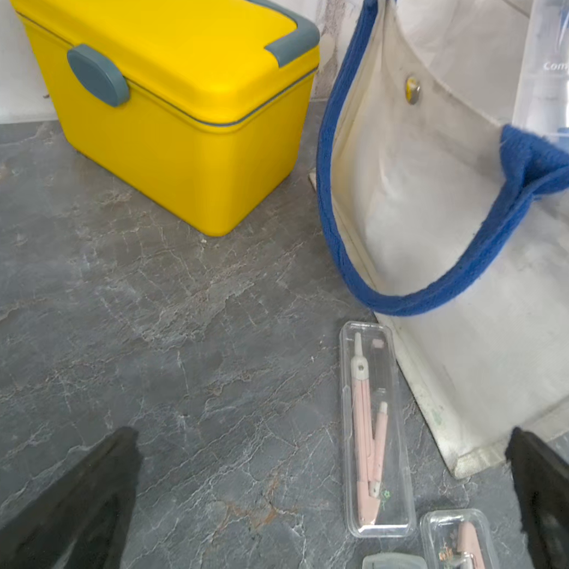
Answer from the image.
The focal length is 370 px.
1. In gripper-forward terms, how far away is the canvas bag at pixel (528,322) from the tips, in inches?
Approx. 3.5in.
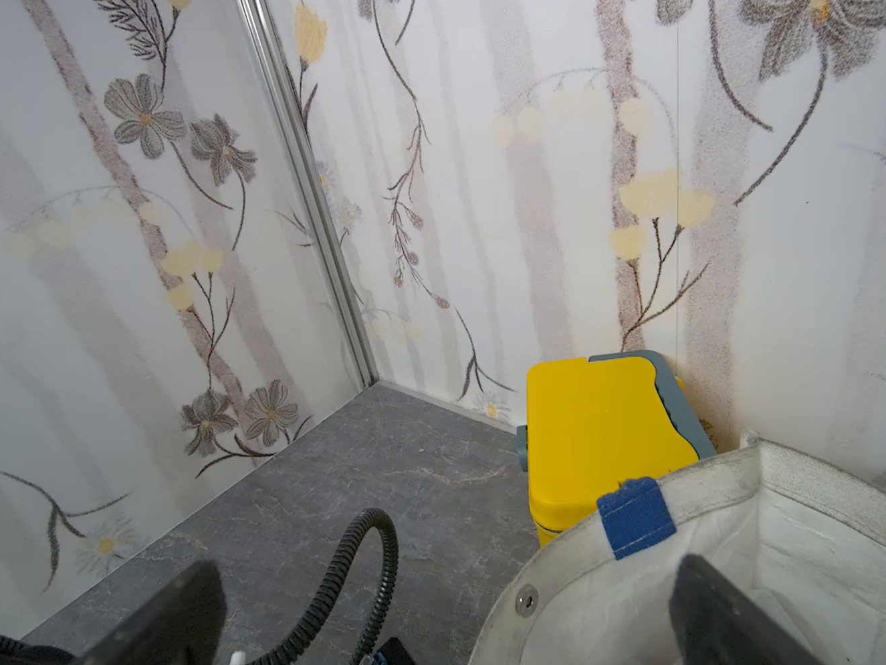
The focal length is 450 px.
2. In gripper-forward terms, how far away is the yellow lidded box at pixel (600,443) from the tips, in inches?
Approx. 10.6in.
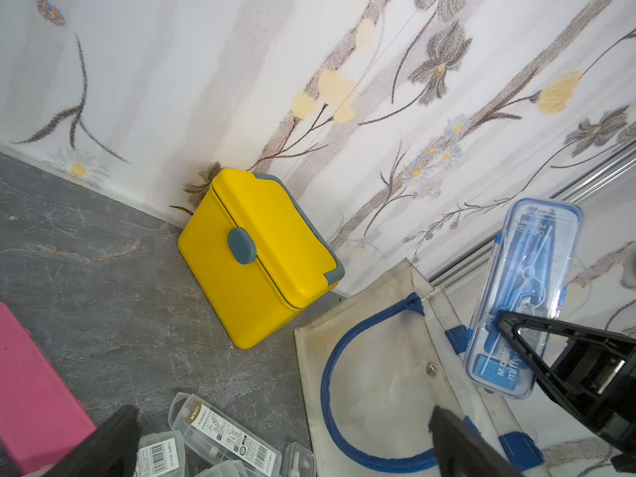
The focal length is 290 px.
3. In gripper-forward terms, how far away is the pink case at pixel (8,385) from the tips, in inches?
Approx. 4.0in.
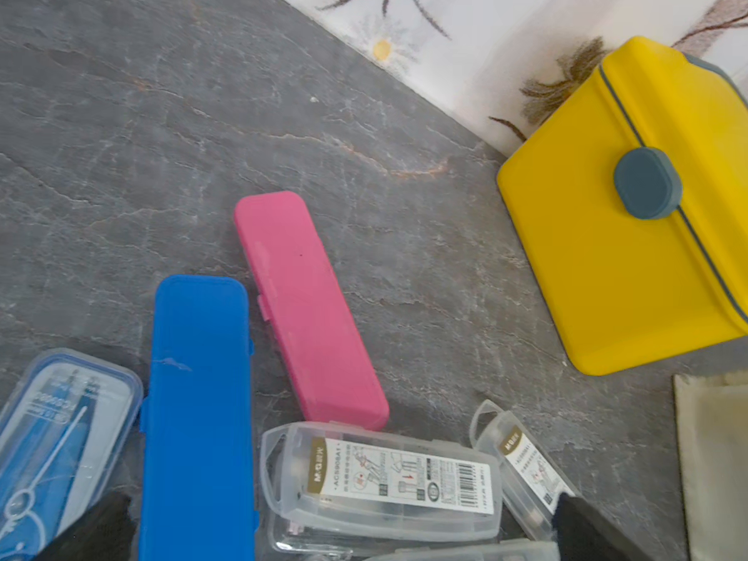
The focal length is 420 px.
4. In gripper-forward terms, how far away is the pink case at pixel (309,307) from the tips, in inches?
Approx. 6.1in.
